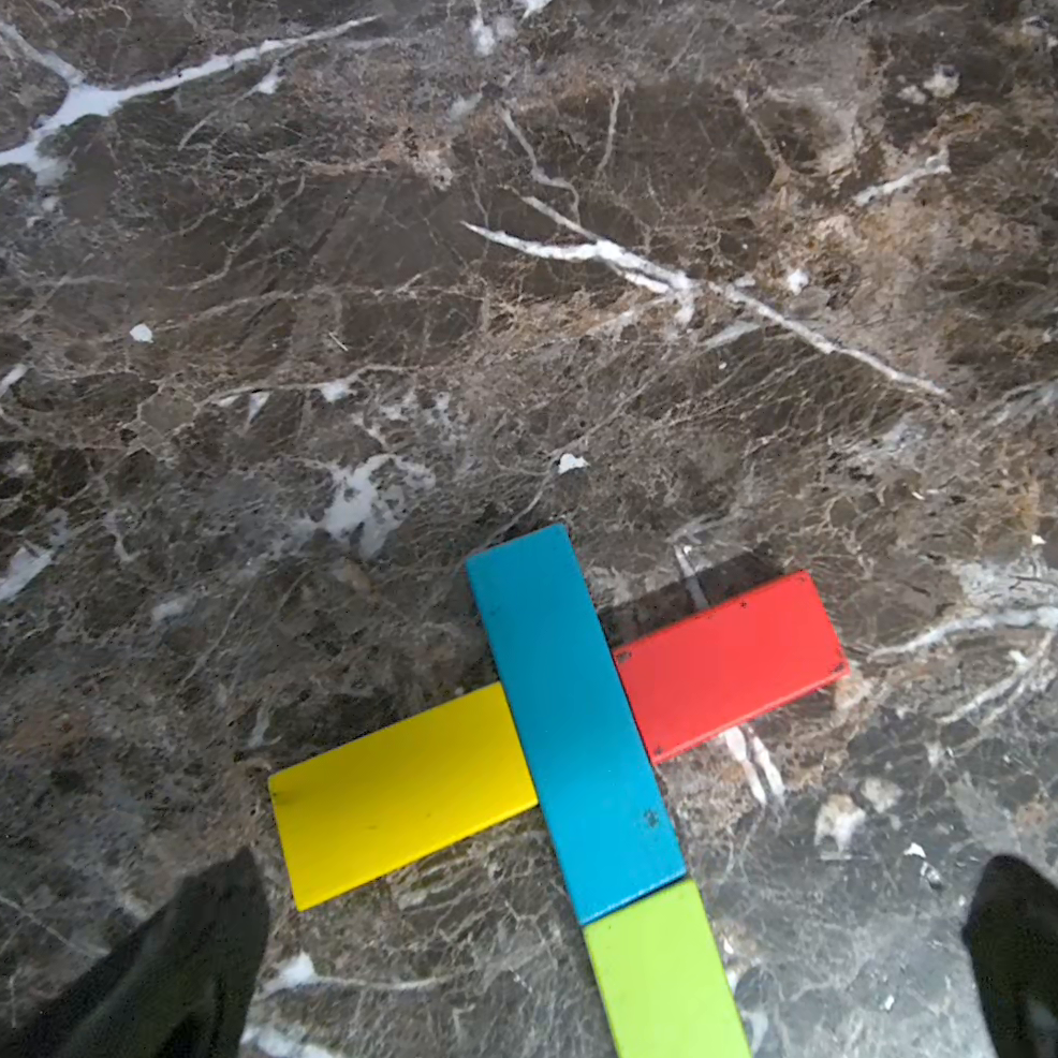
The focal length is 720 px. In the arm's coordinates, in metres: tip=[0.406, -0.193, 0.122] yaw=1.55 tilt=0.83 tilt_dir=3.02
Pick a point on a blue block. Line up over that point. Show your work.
Blue block: at (573, 714)
Spot straight below the gripper: (566, 832)
Offset right in the picture ~ 0.001 m
Offset up in the picture ~ 0.026 m
Picture right, in the arm's axes = (cos(yaw), sin(yaw)) = (cos(1.55), sin(1.55)) = (0.021, 1.000)
Picture up, in the arm's axes = (-sin(yaw), cos(yaw)) = (-1.000, 0.021)
Move = offset right * picture right + offset up * picture up = 0.001 * (0.021, 1.000) + 0.026 * (-1.000, 0.021) = (-0.026, 0.002) m
Target = tip + move = (0.406, -0.193) + (-0.026, 0.002) = (0.380, -0.191) m
Distance to move = sqrt((-0.026)**2 + 0.002**2) = 0.026 m
Lined up already (within 0.02 m)? 0.026 >= 0.02, so no
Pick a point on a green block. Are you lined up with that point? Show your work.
Green block: at (678, 1016)
Spot straight below the gripper: (566, 832)
Offset right in the picture ~ 0.027 m
Offset up in the picture ~ -0.037 m
Picture right, in the arm's axes = (cos(yaw), sin(yaw)) = (cos(1.55), sin(1.55)) = (0.021, 1.000)
Picture up, in the arm's axes = (-sin(yaw), cos(yaw)) = (-1.000, 0.021)
Move = offset right * picture right + offset up * picture up = 0.027 * (0.021, 1.000) + (-0.037) * (-1.000, 0.021) = (0.038, 0.026) m
Target = tip + move = (0.406, -0.193) + (0.038, 0.026) = (0.444, -0.167) m
Distance to move = sqrt(0.038**2 + 0.026**2) = 0.046 m
Lined up (within 0.02 m)? 0.046 >= 0.02, so no
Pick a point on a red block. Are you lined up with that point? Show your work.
Red block: at (725, 666)
Spot straight below the gripper: (566, 832)
Offset right in the picture ~ 0.042 m
Offset up in the picture ~ 0.038 m
Picture right, in the arm's axes = (cos(yaw), sin(yaw)) = (cos(1.55), sin(1.55)) = (0.021, 1.000)
Picture up, in the arm's axes = (-sin(yaw), cos(yaw)) = (-1.000, 0.021)
Move = offset right * picture right + offset up * picture up = 0.042 * (0.021, 1.000) + 0.038 * (-1.000, 0.021) = (-0.037, 0.043) m
Target = tip + move = (0.406, -0.193) + (-0.037, 0.043) = (0.369, -0.150) m
Distance to move = sqrt((-0.037)**2 + 0.043**2) = 0.057 m
Lined up (within 0.02 m)? 0.057 >= 0.02, so no
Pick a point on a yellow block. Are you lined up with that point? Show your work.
Yellow block: at (403, 799)
Spot straight below the gripper: (566, 832)
Offset right in the picture ~ -0.040 m
Offset up in the picture ~ 0.007 m
Picture right, in the arm's axes = (cos(yaw), sin(yaw)) = (cos(1.55), sin(1.55)) = (0.021, 1.000)
Picture up, in the arm's axes = (-sin(yaw), cos(yaw)) = (-1.000, 0.021)
Move = offset right * picture right + offset up * picture up = -0.040 * (0.021, 1.000) + 0.007 * (-1.000, 0.021) = (-0.008, -0.040) m
Target = tip + move = (0.406, -0.193) + (-0.008, -0.040) = (0.398, -0.233) m
Distance to move = sqrt((-0.008)**2 + (-0.040)**2) = 0.041 m
Lined up (within 0.02 m)? 0.041 >= 0.02, so no
